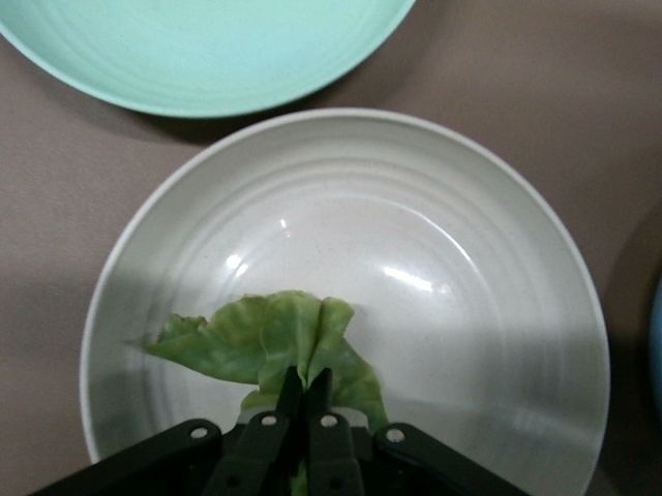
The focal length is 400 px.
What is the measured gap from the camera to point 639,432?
17.4 centimetres

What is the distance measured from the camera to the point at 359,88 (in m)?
0.179

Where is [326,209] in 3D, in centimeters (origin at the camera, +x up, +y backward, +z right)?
(1.8, -17.0, -0.3)

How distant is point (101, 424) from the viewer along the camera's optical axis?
0.473 ft

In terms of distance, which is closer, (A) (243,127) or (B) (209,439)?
(B) (209,439)

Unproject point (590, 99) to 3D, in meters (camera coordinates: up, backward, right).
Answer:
(0.071, -0.184, 0.118)

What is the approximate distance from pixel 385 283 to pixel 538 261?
0.062 meters

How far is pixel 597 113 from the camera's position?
0.183m

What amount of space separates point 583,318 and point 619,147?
85 millimetres

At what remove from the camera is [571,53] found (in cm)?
18.5

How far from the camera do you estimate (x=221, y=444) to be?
11.2 centimetres

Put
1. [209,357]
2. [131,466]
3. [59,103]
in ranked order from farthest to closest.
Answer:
[59,103] > [209,357] > [131,466]

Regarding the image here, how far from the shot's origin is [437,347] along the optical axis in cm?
16.8

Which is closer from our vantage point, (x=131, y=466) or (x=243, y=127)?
(x=131, y=466)

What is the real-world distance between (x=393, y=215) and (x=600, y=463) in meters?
0.141

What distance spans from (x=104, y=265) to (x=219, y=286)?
0.045 m

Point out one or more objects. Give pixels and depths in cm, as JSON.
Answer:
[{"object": "leaf", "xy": [269, 341], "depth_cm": 15.2}]

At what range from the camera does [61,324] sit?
6.66 inches
